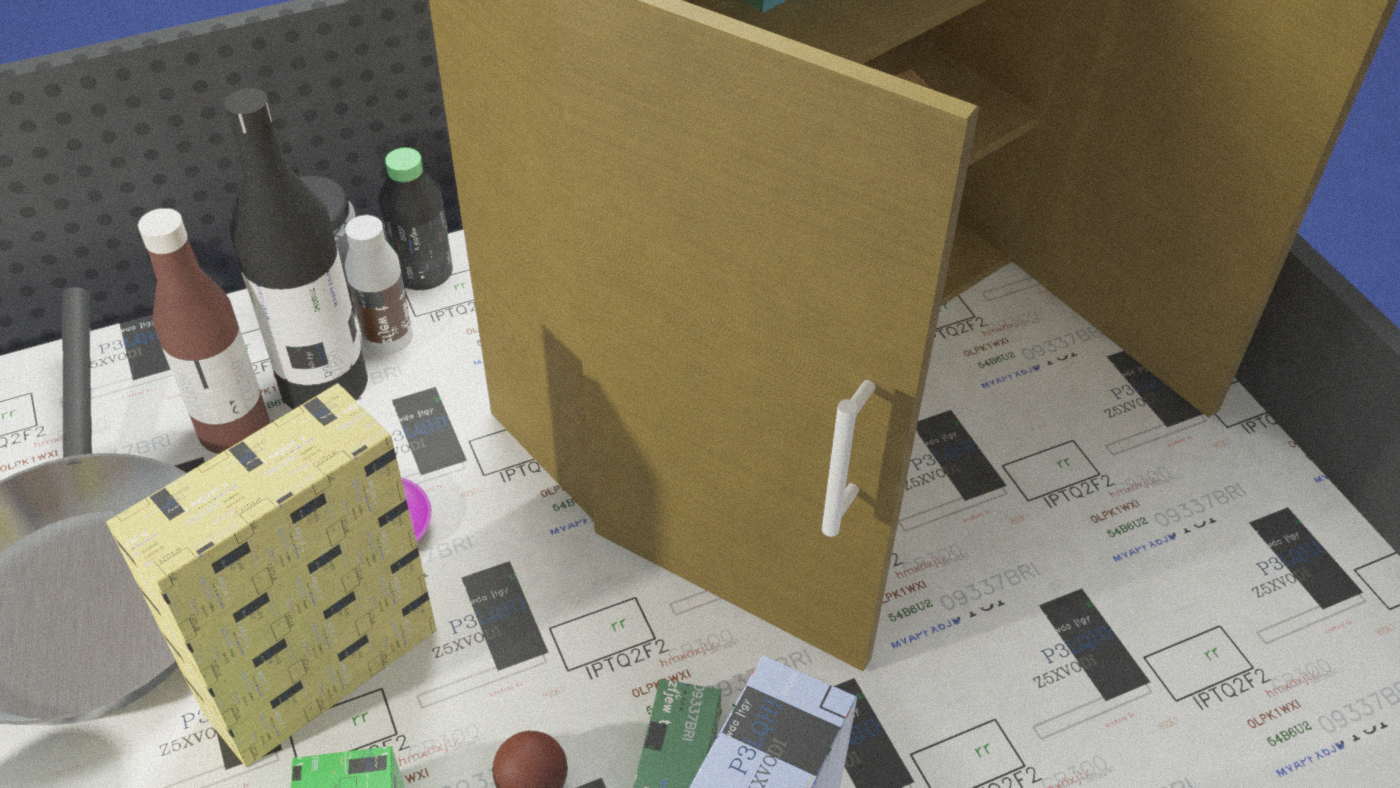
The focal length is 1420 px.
* **the box at x=283, y=570/pixel x=87, y=357 closer to camera:** the box at x=283, y=570
* **pixel x=1202, y=45 range from camera:** 105 centimetres
* **front-most of the pan at x=75, y=567, pixel x=781, y=109:** pixel x=781, y=109
* **larger camera distance the ball at x=530, y=762 or the bottle at x=377, y=288:** the bottle
* **range the ball at x=530, y=762 to the pan at x=75, y=567:** 42 centimetres
* **farther of pixel x=559, y=170 and pixel x=240, y=371:** pixel x=240, y=371
* **pixel x=733, y=506 z-depth:** 100 centimetres
* **est. distance the box at x=283, y=570 to the bottle at x=377, y=288:** 36 centimetres
